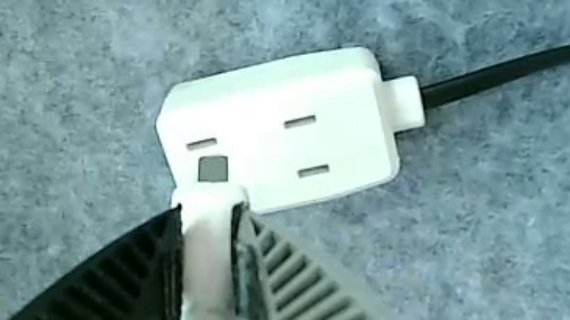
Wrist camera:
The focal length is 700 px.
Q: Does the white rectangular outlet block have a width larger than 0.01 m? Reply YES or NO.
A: YES
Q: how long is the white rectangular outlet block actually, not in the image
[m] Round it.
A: Probably 0.06 m.
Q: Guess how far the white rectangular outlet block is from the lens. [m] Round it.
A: That's 0.15 m.
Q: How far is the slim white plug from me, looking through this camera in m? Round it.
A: Estimated at 0.13 m.
